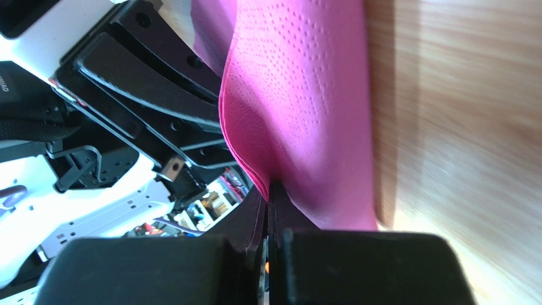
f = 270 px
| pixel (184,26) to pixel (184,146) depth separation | 35 mm. |
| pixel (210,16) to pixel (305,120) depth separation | 59 mm. |
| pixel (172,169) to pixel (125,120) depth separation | 35 mm. |
